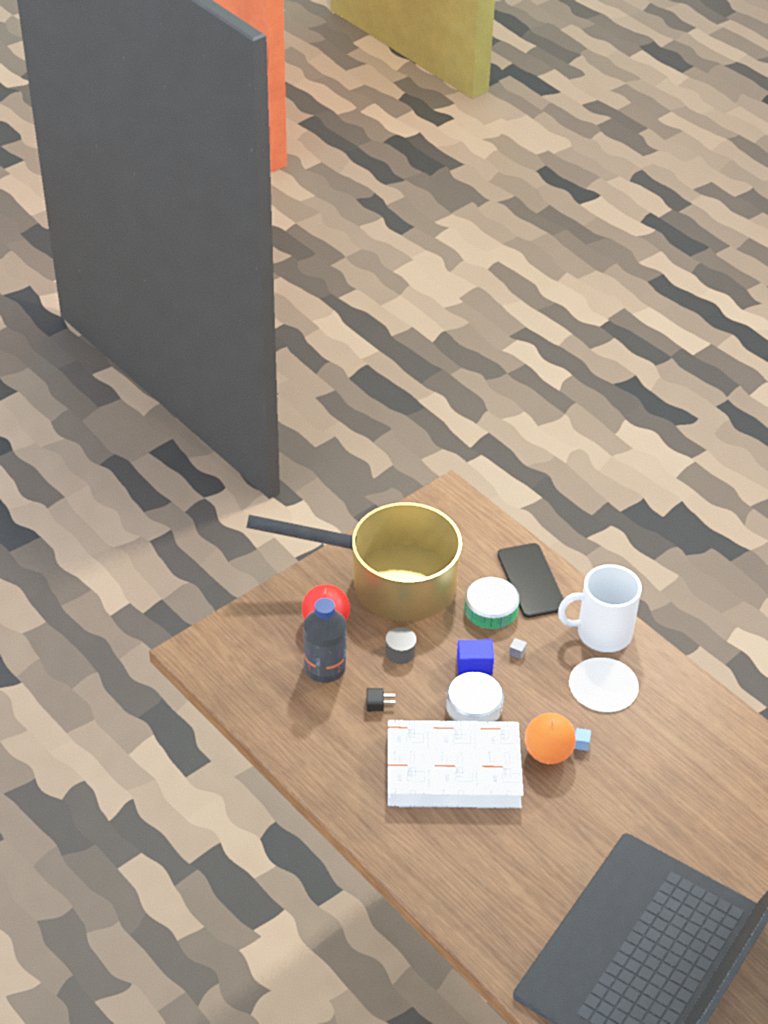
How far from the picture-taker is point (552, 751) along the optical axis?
256.3 centimetres

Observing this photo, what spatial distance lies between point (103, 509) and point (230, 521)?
0.284 metres

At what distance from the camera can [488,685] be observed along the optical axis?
104.85 inches

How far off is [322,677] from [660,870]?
0.582m

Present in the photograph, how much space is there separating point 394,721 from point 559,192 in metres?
2.535

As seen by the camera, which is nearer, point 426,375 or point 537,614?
point 537,614

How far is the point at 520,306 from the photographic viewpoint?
4469mm

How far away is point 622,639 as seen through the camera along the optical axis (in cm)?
274.7

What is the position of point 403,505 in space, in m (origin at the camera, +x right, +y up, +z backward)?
(0.031, 0.010, -2.846)

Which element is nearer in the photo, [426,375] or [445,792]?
[445,792]

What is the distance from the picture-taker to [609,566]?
274.3 centimetres

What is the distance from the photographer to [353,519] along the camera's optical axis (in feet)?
12.897

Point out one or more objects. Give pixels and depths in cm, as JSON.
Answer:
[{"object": "book", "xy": [454, 764], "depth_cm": 256.4}, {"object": "bottle", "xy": [325, 642], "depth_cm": 263.9}]

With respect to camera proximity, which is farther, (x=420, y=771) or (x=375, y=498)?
(x=375, y=498)

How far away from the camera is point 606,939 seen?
7.838 feet

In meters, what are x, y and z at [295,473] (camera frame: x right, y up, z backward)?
(-0.200, 0.087, -4.030)

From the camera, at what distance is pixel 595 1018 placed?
2.306 meters

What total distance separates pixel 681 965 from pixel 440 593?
2.295ft
